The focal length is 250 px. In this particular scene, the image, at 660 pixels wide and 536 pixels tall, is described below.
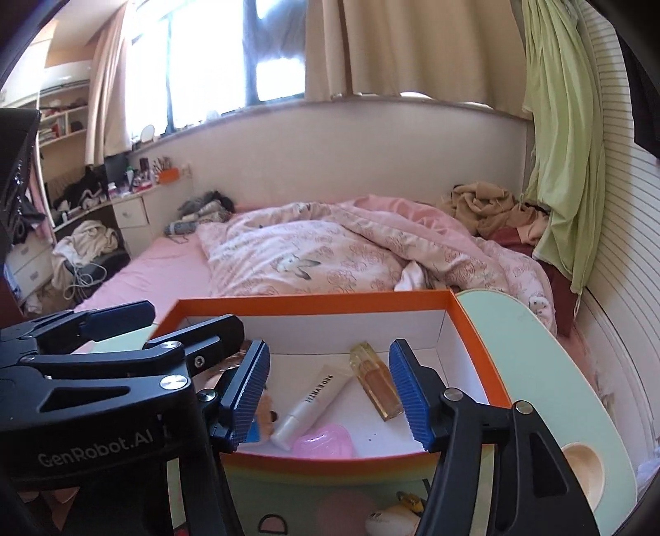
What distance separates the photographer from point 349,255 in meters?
0.451

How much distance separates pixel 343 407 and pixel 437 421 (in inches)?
5.11

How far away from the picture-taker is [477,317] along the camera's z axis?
254mm

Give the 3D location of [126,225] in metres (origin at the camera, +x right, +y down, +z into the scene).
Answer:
(-1.234, -0.331, 1.152)

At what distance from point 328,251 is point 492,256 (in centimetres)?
40.6

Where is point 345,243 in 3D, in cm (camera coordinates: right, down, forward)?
(2.9, -6.7, 46.4)

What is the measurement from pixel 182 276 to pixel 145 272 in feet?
0.815

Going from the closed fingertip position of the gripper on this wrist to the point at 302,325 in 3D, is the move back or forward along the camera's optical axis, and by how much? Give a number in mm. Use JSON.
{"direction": "forward", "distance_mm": 82}

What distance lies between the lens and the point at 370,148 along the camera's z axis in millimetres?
1048

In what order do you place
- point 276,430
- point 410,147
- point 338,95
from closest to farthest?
point 276,430 → point 338,95 → point 410,147

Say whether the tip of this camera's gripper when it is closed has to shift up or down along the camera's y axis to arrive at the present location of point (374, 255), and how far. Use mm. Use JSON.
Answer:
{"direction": "up", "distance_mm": 81}

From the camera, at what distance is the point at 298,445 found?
0.152 meters

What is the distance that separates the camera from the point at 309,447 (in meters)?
0.151

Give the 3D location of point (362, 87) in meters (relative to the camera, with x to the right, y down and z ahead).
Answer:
(0.131, -0.768, 0.793)

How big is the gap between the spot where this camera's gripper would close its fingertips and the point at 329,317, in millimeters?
77

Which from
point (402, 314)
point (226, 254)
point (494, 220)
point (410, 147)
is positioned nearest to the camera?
point (402, 314)

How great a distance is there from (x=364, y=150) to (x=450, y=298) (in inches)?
42.17

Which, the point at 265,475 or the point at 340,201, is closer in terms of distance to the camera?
the point at 265,475

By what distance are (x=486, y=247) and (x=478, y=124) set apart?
0.705 metres

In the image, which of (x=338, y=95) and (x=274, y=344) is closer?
(x=274, y=344)

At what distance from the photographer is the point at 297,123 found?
3.486 ft

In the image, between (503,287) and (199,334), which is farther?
(503,287)

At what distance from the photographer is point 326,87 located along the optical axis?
0.883 metres

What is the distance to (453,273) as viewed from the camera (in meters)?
0.372

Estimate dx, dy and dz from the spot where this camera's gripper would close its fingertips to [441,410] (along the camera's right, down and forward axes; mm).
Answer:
(35, 5, -62)

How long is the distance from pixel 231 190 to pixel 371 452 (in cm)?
148.2

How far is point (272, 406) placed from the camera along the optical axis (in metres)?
0.182
